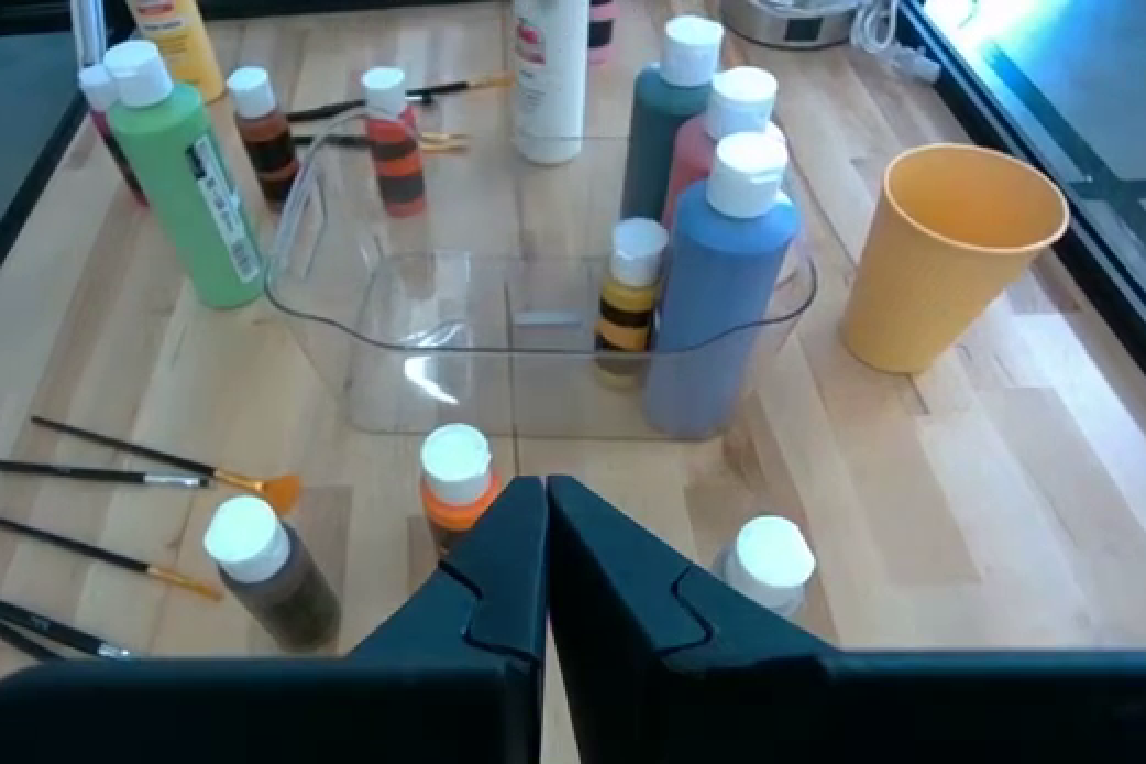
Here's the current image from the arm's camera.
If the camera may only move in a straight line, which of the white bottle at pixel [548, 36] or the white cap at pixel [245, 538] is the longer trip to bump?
the white bottle
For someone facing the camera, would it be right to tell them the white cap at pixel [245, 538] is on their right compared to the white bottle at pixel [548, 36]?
yes
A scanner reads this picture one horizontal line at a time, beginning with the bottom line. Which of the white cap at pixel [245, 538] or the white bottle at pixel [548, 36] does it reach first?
the white cap
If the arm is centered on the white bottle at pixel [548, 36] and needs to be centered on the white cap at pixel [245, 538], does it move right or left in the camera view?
left
